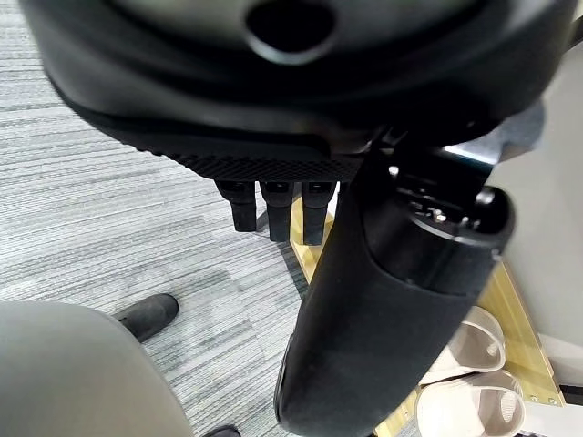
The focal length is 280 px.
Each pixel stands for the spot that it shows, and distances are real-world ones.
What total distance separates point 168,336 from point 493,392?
0.585m

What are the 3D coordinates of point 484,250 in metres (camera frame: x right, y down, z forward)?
(0.030, 0.004, 0.047)

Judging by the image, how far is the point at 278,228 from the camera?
174 millimetres

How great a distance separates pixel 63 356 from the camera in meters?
0.136

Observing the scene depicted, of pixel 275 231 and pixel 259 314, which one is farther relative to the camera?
pixel 259 314

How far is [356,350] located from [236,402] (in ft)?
2.252

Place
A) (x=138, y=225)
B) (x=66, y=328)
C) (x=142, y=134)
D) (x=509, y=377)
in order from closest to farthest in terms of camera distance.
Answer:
1. (x=142, y=134)
2. (x=66, y=328)
3. (x=509, y=377)
4. (x=138, y=225)

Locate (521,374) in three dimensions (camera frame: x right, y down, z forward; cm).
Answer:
(33.4, 22.6, 42.4)

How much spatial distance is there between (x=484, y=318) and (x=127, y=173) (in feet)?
2.419

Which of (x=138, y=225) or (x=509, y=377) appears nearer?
(x=509, y=377)

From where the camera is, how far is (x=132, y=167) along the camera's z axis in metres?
0.623

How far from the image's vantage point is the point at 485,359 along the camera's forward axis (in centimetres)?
39.0

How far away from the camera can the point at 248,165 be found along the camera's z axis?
76mm

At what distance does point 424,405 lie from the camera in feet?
1.251

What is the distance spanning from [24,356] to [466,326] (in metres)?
0.469

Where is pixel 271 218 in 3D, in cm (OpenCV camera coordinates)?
(-2.0, -0.5, 16.7)

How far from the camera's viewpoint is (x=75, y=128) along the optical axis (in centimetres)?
59.5

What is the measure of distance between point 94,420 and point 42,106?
0.725m

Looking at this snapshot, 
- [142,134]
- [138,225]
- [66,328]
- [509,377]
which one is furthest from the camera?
[138,225]

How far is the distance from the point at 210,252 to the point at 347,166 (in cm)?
63.8

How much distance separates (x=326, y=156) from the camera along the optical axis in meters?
0.060

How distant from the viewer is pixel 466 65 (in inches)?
1.60

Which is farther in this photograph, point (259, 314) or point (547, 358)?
point (259, 314)
